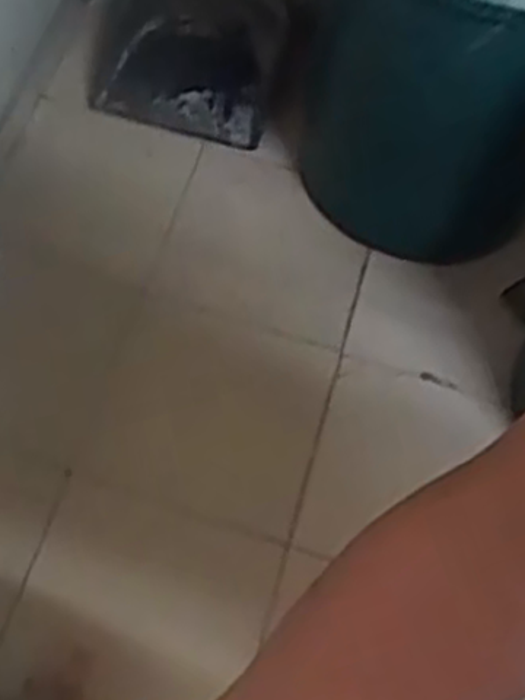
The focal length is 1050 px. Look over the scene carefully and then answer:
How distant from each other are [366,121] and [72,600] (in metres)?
0.681

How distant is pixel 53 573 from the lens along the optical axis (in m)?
1.300

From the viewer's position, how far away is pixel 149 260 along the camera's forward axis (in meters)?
1.501

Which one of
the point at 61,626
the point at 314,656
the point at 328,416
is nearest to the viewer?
the point at 314,656

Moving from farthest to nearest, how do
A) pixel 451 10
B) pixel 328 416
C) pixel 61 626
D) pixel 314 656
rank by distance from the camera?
1. pixel 328 416
2. pixel 61 626
3. pixel 451 10
4. pixel 314 656

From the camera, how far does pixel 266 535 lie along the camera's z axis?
1.369 meters

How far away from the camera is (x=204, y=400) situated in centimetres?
143.4

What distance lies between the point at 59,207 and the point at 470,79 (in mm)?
631

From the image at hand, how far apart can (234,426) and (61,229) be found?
378 mm

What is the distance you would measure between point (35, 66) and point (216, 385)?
2.052 feet

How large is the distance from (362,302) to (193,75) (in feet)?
1.627

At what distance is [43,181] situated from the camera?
60.87 inches

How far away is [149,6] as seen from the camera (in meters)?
1.691

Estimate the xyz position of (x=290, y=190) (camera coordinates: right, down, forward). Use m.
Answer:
(0.042, -0.240, 1.578)

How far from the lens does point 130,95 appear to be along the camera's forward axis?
1664 millimetres

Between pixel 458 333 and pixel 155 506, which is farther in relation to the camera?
pixel 458 333

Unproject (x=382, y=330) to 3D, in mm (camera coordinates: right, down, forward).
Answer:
(168, -29, 1514)

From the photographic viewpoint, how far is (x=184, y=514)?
136.9cm

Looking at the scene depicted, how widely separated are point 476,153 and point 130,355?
0.520 m

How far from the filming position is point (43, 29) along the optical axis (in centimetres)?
160.4

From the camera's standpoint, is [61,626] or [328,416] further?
[328,416]

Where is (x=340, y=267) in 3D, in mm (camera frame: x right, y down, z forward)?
(111, -120, 1534)
